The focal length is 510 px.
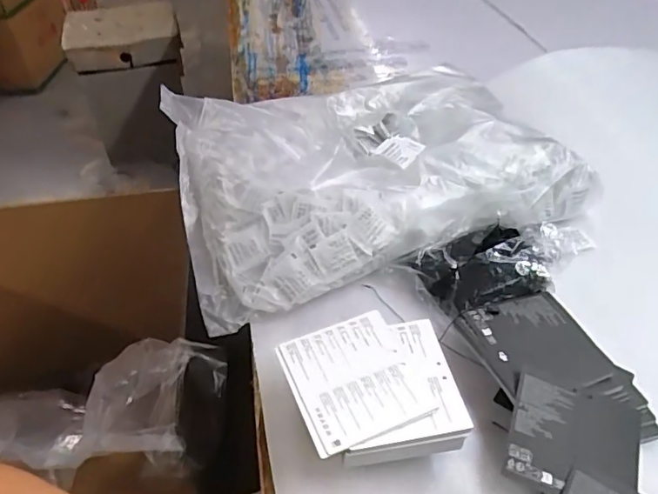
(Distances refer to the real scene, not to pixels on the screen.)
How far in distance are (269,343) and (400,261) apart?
161 millimetres

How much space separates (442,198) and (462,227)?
3.8cm

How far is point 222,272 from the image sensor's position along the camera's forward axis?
1.696 ft

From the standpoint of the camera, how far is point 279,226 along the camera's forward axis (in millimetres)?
517

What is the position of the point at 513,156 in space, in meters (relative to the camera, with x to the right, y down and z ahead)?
(0.222, -0.110, 0.621)

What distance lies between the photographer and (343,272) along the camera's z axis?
51.0 cm

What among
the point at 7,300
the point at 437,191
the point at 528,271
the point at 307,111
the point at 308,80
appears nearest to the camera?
the point at 528,271

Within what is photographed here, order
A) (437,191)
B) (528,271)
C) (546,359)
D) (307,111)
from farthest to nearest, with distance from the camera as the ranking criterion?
1. (307,111)
2. (437,191)
3. (528,271)
4. (546,359)

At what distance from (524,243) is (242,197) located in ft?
0.970

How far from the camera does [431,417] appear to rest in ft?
1.228

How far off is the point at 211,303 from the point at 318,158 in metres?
0.199

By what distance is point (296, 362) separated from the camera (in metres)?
0.411

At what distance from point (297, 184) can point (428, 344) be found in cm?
21.9

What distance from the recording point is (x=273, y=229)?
1.698ft

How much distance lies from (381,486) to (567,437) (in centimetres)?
14.7

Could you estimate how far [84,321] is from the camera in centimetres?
119.4

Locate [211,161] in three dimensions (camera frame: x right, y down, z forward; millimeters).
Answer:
(-138, -101, 607)

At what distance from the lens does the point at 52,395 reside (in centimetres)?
101.6

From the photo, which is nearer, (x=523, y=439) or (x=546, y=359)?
(x=523, y=439)

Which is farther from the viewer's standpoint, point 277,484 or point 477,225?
point 477,225

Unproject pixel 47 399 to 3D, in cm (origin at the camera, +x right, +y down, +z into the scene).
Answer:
(-55.3, 30.0, 101.1)

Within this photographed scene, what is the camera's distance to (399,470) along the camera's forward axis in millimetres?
384

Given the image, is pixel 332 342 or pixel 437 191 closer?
pixel 332 342
